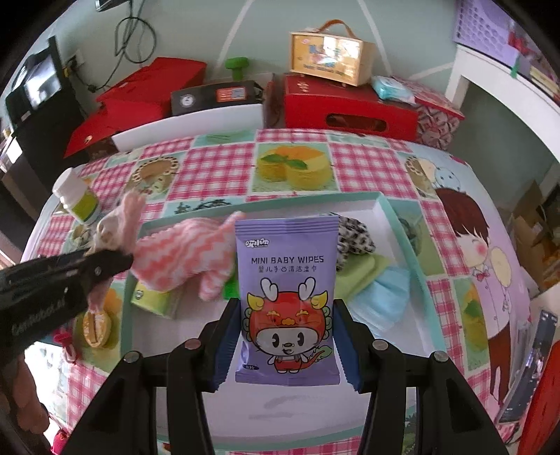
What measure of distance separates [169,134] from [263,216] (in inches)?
13.75

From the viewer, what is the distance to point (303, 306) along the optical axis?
0.11 m

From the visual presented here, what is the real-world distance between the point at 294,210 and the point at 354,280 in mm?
106

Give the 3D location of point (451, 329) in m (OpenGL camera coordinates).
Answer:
(0.180, -0.089, -0.166)

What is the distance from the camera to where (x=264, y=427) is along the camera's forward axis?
133mm

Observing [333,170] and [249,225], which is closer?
[249,225]

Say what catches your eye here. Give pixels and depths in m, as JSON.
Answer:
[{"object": "blue cloth", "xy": [385, 294], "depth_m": 0.168}, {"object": "pink-and-white zigzag cloth", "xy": [182, 255], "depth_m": 0.159}, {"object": "black-and-white spotted scrunchie", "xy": [353, 237], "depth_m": 0.171}, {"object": "green folded cloth", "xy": [364, 276], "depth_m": 0.169}, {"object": "green packet", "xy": [154, 297], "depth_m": 0.168}]

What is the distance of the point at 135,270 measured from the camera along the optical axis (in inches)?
5.43

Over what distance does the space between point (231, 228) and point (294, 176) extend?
0.14m

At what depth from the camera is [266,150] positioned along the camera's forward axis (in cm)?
31.1

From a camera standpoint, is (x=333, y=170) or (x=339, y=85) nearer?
(x=333, y=170)

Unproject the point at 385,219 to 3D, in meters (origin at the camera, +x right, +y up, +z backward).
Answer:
(0.116, 0.031, -0.225)

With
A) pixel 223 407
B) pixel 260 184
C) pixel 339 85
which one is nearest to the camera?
pixel 223 407

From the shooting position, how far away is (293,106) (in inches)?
14.94

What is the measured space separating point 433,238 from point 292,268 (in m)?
0.22

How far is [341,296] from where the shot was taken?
164 mm

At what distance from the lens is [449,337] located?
6.37 inches

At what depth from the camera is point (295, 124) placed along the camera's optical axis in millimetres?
403
